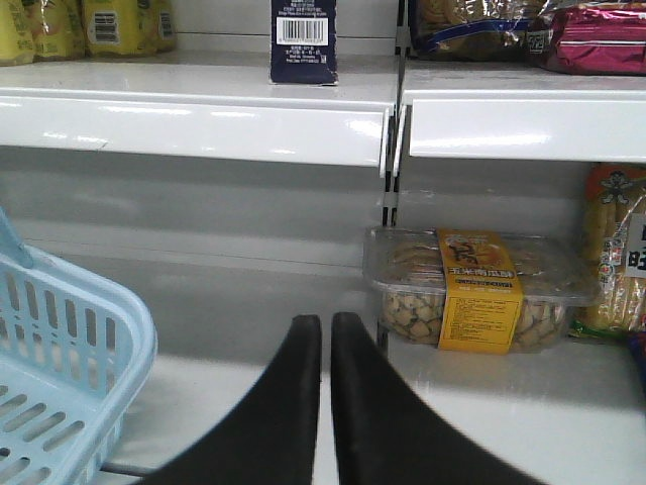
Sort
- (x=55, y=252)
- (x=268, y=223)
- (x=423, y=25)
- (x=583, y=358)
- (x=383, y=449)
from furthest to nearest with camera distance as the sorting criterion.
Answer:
(x=55, y=252), (x=268, y=223), (x=583, y=358), (x=423, y=25), (x=383, y=449)

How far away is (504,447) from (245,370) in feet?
0.84

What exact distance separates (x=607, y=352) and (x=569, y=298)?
0.11 meters

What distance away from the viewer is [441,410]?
1.539 ft

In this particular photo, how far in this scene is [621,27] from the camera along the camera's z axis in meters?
0.30

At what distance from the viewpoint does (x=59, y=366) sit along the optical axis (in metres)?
0.47

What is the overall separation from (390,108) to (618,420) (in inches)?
15.24

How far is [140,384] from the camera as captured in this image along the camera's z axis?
1.083 feet

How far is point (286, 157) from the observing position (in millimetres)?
271

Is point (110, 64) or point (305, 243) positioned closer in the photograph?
point (110, 64)

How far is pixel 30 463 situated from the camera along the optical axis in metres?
0.42

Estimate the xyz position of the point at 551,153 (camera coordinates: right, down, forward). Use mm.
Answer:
(109, -35, 240)

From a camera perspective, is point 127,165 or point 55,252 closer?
point 127,165

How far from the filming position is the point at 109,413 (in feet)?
1.00

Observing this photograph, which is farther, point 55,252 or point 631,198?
point 55,252

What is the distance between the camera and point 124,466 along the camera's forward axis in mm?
415

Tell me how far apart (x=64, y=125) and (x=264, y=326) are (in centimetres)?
36.4

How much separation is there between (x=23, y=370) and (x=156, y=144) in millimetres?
366

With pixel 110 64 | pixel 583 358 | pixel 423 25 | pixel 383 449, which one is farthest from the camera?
pixel 583 358

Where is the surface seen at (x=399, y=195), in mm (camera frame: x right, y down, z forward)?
(99, -40, 646)

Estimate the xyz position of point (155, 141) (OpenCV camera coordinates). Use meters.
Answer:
(-0.094, -0.047, 0.281)

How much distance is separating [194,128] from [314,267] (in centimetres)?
44.6

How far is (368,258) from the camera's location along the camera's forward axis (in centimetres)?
57.1
